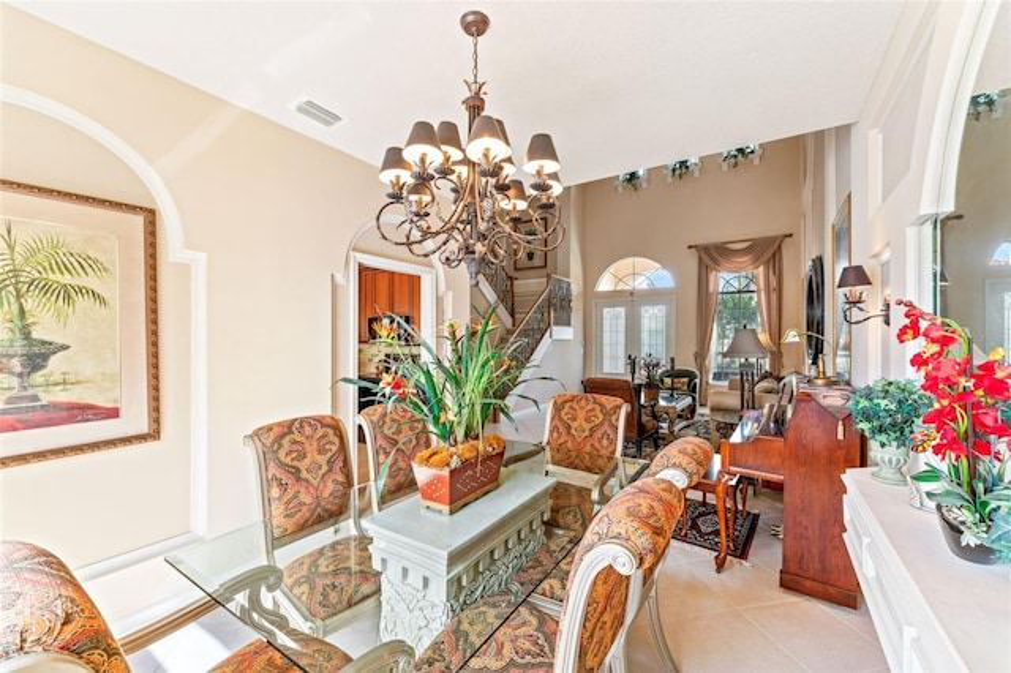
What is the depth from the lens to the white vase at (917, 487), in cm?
129.2
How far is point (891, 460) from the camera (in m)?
1.497
